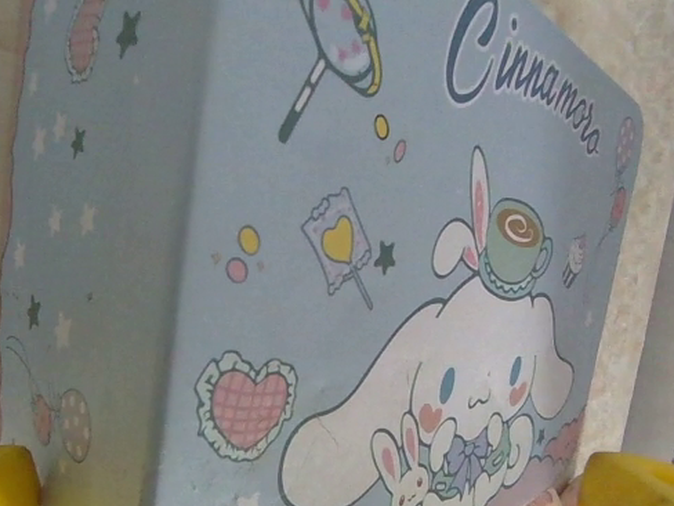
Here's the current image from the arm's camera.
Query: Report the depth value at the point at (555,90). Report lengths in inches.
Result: Roughly 5.2 inches from the viewpoint.
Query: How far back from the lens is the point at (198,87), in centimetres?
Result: I'd say 6.4 centimetres.
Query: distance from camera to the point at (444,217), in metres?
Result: The depth is 0.106 metres.
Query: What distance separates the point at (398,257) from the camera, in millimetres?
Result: It's roughly 97 millimetres from the lens.
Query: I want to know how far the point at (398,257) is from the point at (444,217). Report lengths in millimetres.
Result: It's about 15 millimetres.
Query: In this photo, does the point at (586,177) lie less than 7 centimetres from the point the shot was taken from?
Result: Nope
